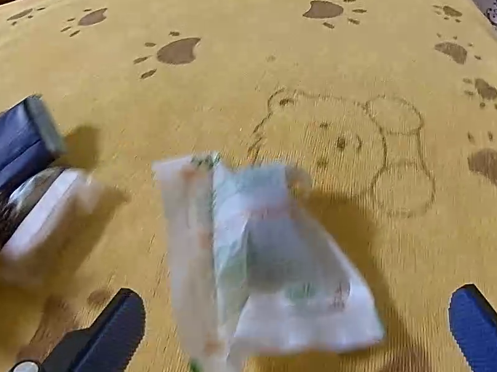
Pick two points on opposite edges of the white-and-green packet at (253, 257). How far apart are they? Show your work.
True span ≈ 6.8 cm
Endpoints: (170, 285), (329, 233)
Span in the image = √((329 - 170)² + (285 - 233)²) = 167 px
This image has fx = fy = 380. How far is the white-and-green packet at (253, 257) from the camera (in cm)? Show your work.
Distance from the camera = focal length · true span / span in the image = 380 · 6.8 / 167 = 15.5 cm
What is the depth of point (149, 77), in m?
0.27
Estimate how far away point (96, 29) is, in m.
0.34
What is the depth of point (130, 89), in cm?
26.1
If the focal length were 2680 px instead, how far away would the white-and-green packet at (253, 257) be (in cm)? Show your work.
Distance from the camera = focal length · true span / span in the image = 2680 · 6.8 / 167 = 109.1 cm
